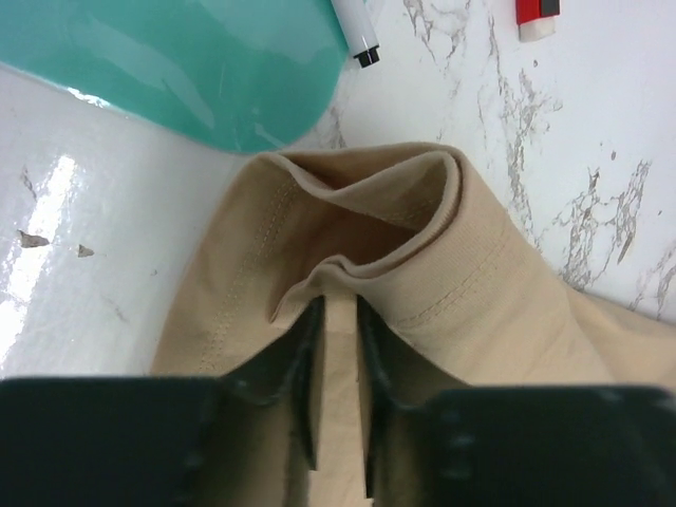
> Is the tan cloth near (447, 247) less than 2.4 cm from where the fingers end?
no
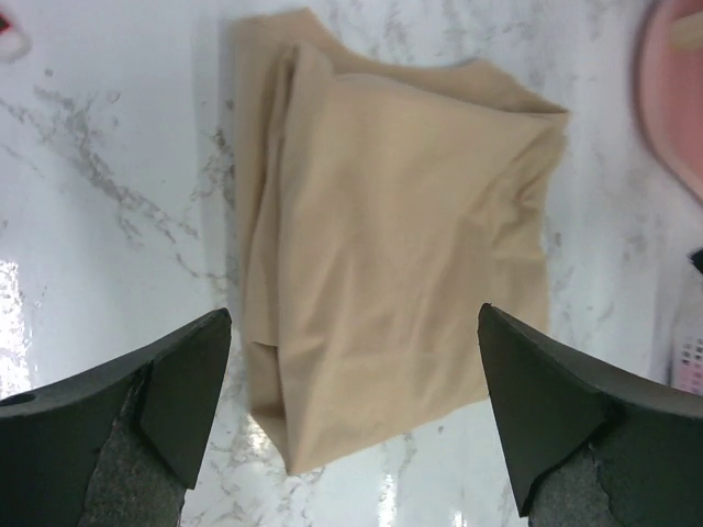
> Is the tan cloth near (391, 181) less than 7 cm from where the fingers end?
no
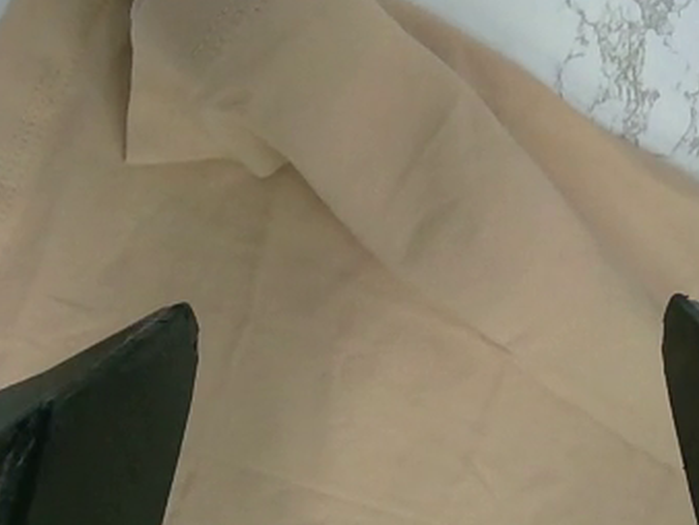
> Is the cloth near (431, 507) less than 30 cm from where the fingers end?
yes
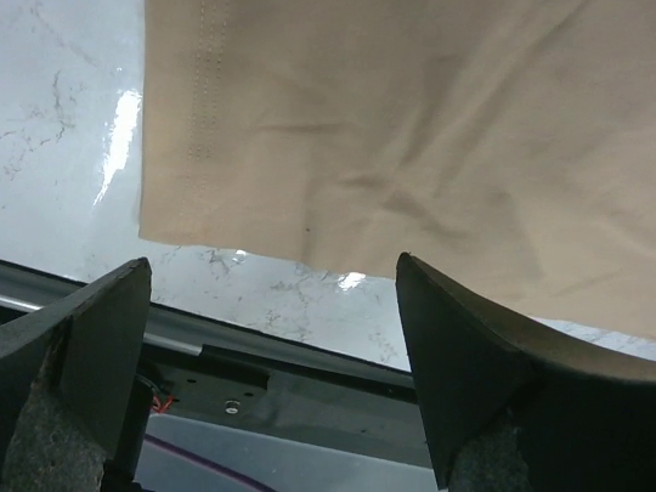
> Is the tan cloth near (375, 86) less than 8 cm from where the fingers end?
yes
